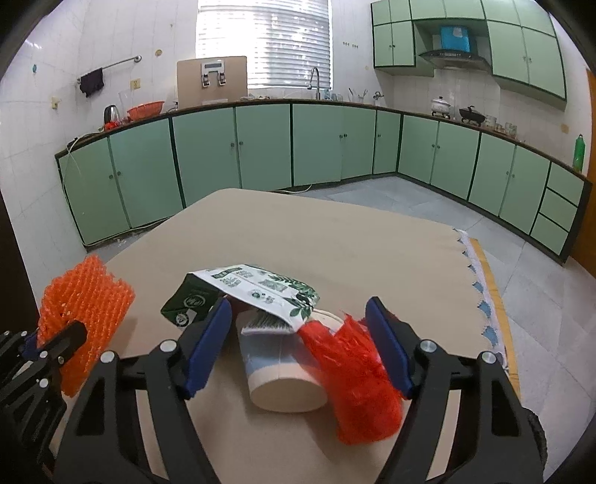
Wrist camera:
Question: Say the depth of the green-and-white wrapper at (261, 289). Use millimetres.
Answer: 142 millimetres

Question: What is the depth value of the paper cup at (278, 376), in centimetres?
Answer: 11.0 centimetres

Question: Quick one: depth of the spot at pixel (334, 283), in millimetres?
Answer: 247 millimetres

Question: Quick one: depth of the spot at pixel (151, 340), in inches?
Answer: 6.8 inches

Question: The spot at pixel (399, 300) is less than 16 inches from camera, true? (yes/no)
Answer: yes

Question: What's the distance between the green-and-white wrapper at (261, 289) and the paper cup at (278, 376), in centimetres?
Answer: 5.6 centimetres

